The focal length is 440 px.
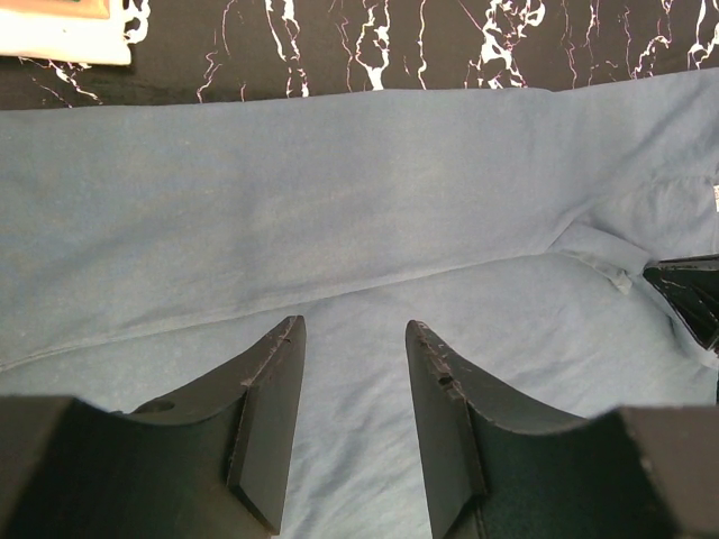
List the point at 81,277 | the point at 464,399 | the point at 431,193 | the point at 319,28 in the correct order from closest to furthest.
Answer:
1. the point at 464,399
2. the point at 81,277
3. the point at 319,28
4. the point at 431,193

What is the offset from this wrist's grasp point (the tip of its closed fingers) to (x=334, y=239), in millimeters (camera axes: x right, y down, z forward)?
(-16, -42, 147)

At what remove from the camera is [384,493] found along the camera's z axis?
32.1 cm

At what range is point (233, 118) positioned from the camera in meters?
0.269

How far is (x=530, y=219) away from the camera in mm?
347

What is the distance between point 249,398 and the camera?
0.267ft

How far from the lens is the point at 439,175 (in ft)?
1.050

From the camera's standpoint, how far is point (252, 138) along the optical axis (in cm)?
27.4

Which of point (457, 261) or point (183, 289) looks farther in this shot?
point (457, 261)

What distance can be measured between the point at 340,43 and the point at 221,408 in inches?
11.00

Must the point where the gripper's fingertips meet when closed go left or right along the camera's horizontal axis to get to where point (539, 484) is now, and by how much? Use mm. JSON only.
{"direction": "right", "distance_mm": 23}

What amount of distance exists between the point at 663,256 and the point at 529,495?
0.433 meters

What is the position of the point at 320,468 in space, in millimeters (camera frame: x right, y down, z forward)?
(-28, 135, 301)

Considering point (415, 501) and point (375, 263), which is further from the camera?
point (415, 501)

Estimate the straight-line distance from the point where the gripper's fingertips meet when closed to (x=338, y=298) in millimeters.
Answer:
150

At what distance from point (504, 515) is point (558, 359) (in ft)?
1.129

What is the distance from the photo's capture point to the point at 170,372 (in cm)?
26.6

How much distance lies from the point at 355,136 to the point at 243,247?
106 millimetres

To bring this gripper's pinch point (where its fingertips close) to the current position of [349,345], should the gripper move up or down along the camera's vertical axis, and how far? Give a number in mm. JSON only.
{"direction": "down", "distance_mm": 30}

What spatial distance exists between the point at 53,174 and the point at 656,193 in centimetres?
46.5

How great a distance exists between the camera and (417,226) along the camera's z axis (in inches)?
12.44

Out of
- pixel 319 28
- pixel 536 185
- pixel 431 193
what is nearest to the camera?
pixel 319 28

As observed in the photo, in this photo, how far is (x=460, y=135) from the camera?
0.324 meters

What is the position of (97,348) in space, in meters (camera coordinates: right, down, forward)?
(-0.153, 0.044, 0.252)

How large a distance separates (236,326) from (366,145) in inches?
5.85

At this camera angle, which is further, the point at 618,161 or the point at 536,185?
the point at 618,161

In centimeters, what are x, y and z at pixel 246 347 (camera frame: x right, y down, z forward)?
(-7.4, 4.8, 28.1)
